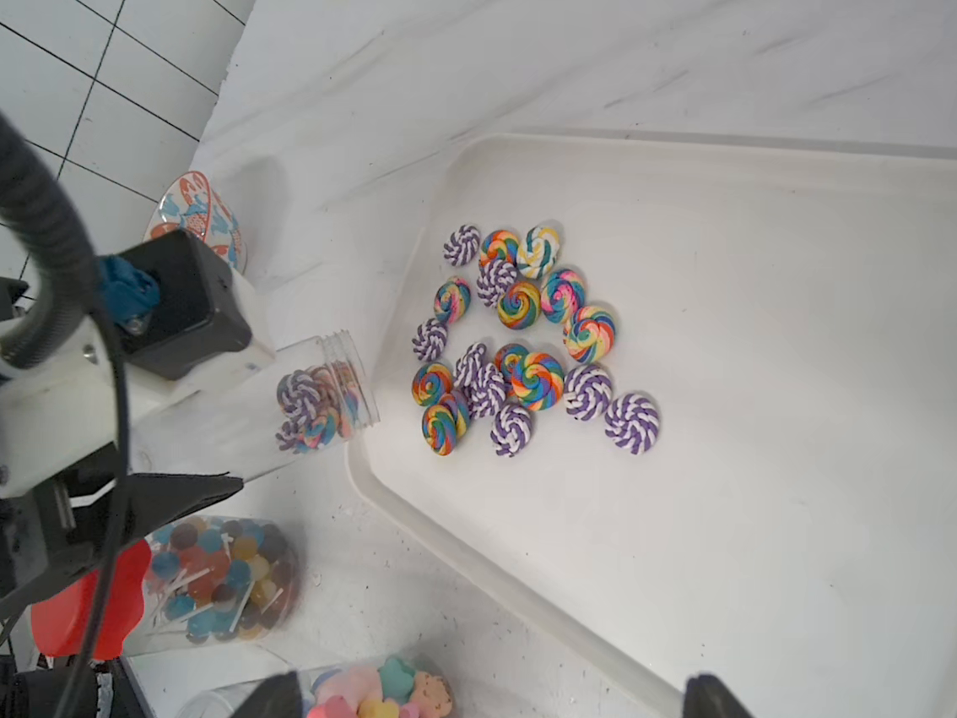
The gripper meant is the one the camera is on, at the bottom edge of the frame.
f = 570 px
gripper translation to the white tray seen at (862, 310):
14 cm to the right; 1 cm up; 15 cm forward
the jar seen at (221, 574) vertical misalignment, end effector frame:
16 cm down
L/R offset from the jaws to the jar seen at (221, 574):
16 cm to the left
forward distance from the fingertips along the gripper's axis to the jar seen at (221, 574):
19 cm
